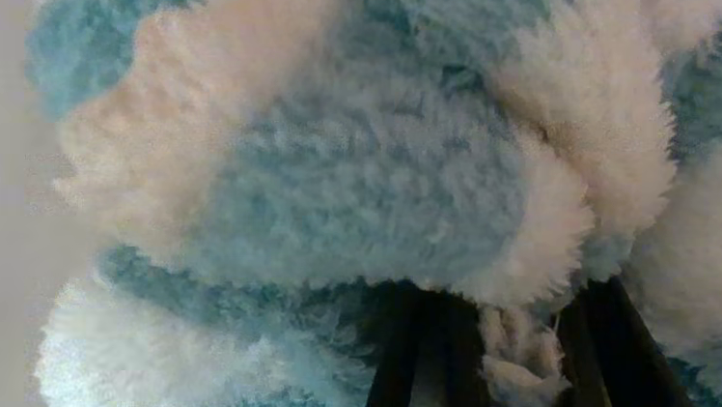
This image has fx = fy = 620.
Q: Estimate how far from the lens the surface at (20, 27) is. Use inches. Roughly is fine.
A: Close to 7 in.
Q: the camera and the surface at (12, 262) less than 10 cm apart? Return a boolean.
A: false
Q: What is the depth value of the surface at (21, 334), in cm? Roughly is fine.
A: The camera is 16 cm from the surface at (21, 334).
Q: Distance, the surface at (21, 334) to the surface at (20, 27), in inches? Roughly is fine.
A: 3 in or so.
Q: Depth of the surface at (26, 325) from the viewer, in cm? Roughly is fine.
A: About 16 cm.
